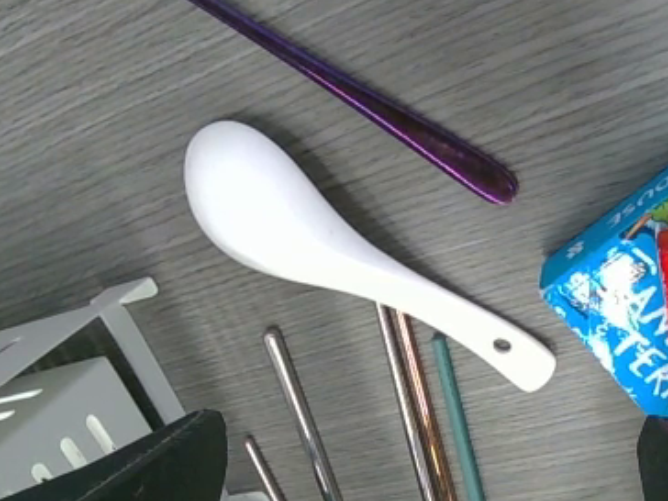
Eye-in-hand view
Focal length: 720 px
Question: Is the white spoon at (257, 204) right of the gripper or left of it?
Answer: left

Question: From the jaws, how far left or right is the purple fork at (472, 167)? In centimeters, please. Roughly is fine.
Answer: right by 1

